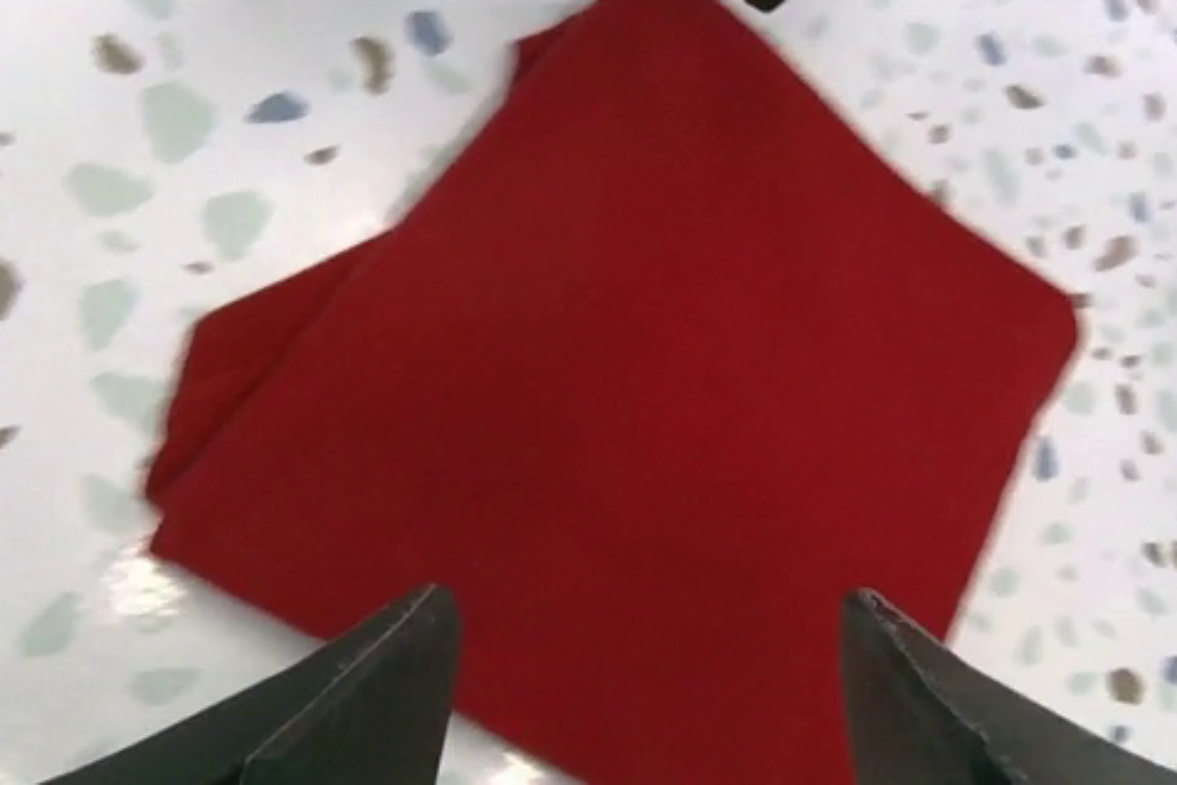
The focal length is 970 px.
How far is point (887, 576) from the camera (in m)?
0.331
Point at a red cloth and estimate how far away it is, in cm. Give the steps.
Position in the image: (672, 378)
Endpoints: (378, 238), (973, 565)
Span in pixels = sqrt((973 - 378)^2 + (565 - 238)^2) = 679 px
Real span: about 22.5 cm
Distance from the camera = focal length * real span / span in pixels = 970 * 22.5 / 679 = 32.1 cm
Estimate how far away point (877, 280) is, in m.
0.356
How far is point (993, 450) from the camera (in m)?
0.361
